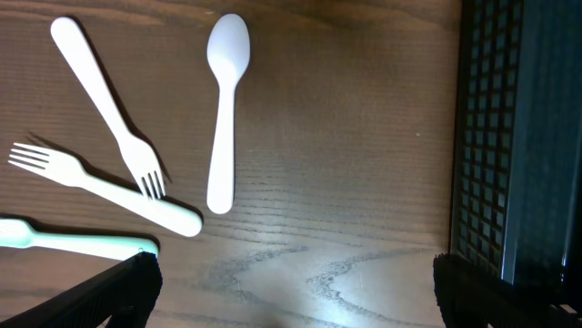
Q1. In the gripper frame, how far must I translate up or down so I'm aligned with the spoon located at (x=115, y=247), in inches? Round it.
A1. The up/down offset of the spoon located at (x=115, y=247) from the tool axis, in the tool frame, is 4 inches down.

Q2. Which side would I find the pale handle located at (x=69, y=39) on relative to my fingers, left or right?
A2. Going by the photo, left.

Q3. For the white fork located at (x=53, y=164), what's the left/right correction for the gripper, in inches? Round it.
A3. For the white fork located at (x=53, y=164): 8 inches to the left.

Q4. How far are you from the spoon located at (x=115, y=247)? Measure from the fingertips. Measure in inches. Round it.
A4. Looks like 9 inches.

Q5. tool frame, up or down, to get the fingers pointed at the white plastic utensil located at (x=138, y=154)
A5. In the gripper's own frame, pointing straight at the white plastic utensil located at (x=138, y=154) requires the gripper to move down.

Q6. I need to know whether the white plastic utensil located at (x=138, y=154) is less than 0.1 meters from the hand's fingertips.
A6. No

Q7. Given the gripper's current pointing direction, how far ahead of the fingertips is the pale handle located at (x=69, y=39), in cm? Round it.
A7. 18 centimeters along the approach axis.

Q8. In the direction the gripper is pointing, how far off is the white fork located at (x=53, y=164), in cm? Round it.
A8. Approx. 15 centimeters.

